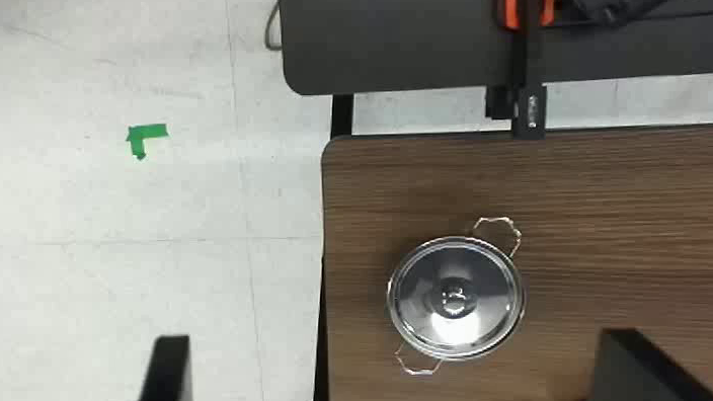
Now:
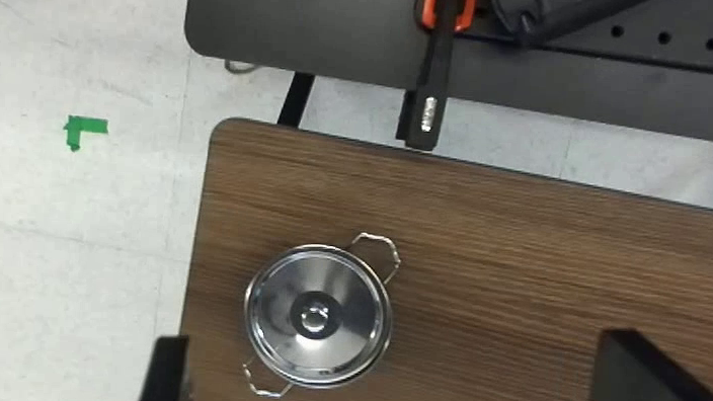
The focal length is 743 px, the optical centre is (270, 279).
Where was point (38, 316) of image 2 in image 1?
[143, 317]
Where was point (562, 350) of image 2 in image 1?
[685, 279]
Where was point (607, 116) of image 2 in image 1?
[693, 67]
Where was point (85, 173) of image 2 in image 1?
[156, 177]
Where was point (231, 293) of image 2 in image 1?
[369, 291]
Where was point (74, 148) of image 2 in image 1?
[140, 156]
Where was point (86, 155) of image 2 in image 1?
[153, 160]
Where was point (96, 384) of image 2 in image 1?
[211, 370]
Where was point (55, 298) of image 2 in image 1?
[154, 297]
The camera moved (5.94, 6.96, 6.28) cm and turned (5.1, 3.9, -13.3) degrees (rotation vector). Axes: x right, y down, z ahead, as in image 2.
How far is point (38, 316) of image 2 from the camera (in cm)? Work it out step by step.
In image 1: (143, 317)
Lens distortion: small
Corrected for the turn = (143, 317) rotated by (-5.1, -3.9, 13.3) degrees = (76, 347)
Parallax in x = 76 - 38 = 38 px
Pixels from centre = 76 - 270 = -194 px
Depth = (focal length * move right - pixels from centre * move ahead) / parallax = (743 * 5.94 - (-194) * 6.28) / 38 = (4413.42 - (-1218.32)) / 38 = 5631.74 / 38 = 148.2 cm
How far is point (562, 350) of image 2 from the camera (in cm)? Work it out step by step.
In image 1: (685, 279)
Lens distortion: small
Corrected for the turn = (685, 279) rotated by (-5.1, -3.9, 13.3) degrees = (607, 431)
Parallax in y = 431 - 350 = 81 px
Pixels from centre = 431 - 279 = 152 px
Depth = (focal length * move down - pixels from centre * move ahead) / parallax = (743 * 6.96 - 152 * 6.28) / 81 = (5171.28 - 954.56) / 81 = 4216.72 / 81 = 52.1 cm
